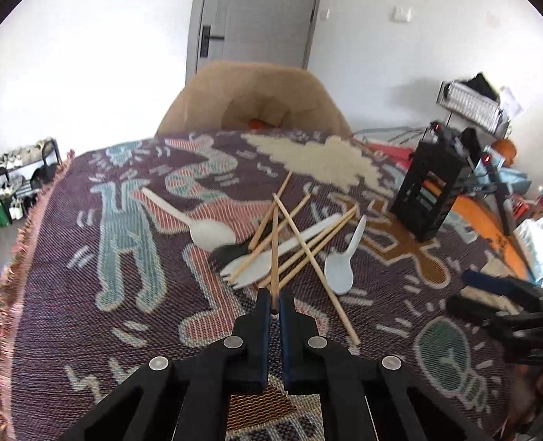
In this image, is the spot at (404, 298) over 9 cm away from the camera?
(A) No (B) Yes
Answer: B
